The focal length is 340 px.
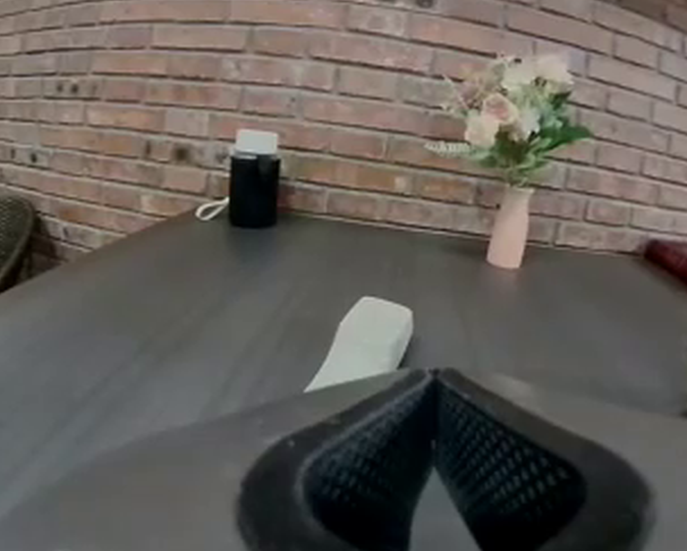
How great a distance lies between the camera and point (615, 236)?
0.59 meters

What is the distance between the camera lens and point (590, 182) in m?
0.55

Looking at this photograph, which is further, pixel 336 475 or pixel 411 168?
pixel 411 168

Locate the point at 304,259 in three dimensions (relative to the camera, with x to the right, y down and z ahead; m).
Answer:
(-0.053, -0.021, 0.480)

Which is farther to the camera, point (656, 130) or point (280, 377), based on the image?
point (656, 130)

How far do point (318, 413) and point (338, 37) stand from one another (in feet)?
2.13

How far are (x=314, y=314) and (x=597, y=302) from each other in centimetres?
37.1

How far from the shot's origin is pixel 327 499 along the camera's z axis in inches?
2.89

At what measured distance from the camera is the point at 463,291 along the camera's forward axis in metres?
0.42

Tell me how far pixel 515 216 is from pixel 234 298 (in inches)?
15.86

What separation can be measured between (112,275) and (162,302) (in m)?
0.09

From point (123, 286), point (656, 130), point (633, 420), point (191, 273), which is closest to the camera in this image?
point (633, 420)

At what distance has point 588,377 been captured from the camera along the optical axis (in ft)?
0.85

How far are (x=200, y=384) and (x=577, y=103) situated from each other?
2.374 feet

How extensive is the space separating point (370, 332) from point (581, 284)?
1.276ft

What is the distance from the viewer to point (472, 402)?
89 mm

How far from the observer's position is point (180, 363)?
0.27 metres

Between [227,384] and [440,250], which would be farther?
[440,250]

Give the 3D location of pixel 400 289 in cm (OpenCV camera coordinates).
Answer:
(6.8, 1.8, 41.9)

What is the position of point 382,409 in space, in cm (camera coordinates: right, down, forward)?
(0.9, 3.6, 9.1)

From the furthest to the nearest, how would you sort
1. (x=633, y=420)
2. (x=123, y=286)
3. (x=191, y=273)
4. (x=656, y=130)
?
1. (x=656, y=130)
2. (x=191, y=273)
3. (x=123, y=286)
4. (x=633, y=420)

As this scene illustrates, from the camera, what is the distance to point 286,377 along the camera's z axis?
26.8 centimetres

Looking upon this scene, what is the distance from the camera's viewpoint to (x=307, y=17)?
1.750 feet
